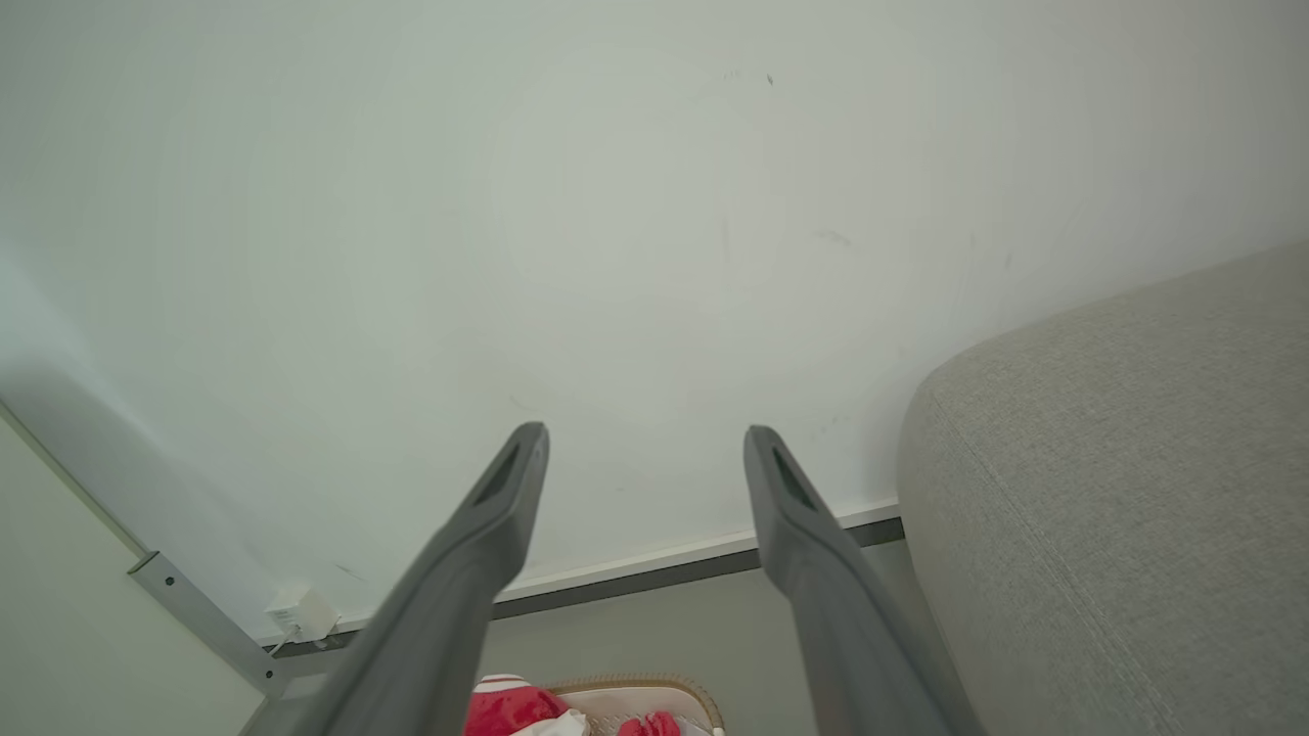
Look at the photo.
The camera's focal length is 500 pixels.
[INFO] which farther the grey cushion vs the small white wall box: The small white wall box
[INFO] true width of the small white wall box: 4 inches
